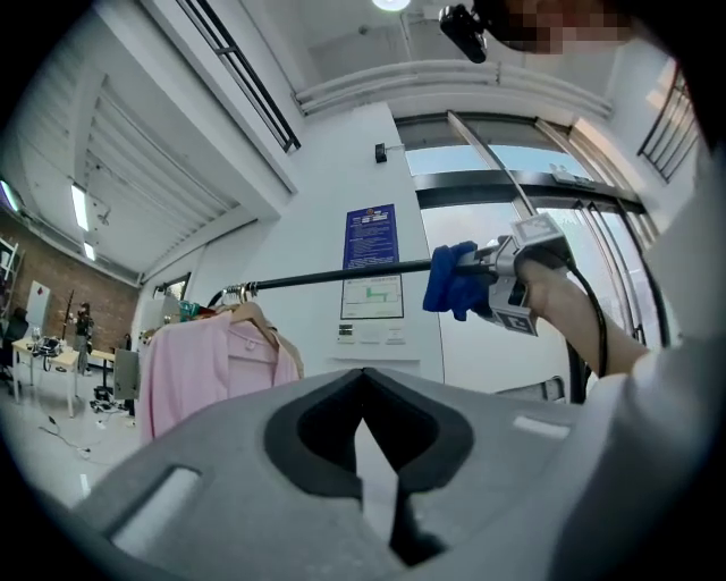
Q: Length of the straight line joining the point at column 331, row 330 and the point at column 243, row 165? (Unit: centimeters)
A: 121.5cm
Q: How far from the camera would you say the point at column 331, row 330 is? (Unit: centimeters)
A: 80.1cm
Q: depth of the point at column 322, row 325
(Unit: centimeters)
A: 82.6cm
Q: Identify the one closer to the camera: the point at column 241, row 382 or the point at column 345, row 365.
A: the point at column 241, row 382
